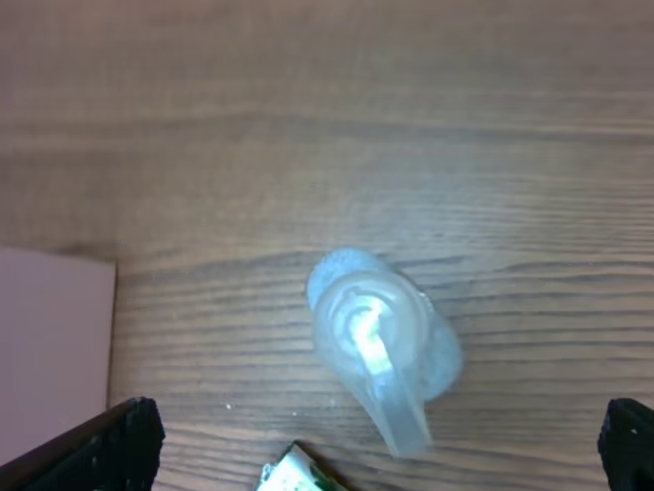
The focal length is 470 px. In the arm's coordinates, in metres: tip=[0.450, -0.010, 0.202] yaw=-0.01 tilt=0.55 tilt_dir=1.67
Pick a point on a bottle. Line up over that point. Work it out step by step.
Bottle: pixel (386, 341)
Spot straight below the gripper: (389, 369)
Offset right in the picture ≈ -0.001 m
Offset up in the picture ≈ 0.012 m
Picture right, in the arm's axes = (cos(yaw), sin(yaw)) = (cos(-0.01), sin(-0.01)) = (1.000, -0.010)
Picture up, in the arm's axes = (-sin(yaw), cos(yaw)) = (0.010, 1.000)
Move = offset right * picture right + offset up * picture up = -0.001 * (1.000, -0.010) + 0.012 * (0.010, 1.000) = (-0.001, 0.012) m
Target = tip + move = (0.450, -0.010) + (-0.001, 0.012) = (0.449, 0.002) m
Length of the move = sqrt((-0.001)^2 + 0.012^2) = 0.012 m
Lined up already (within 0.02 m)? 0.012 < 0.02, so yes
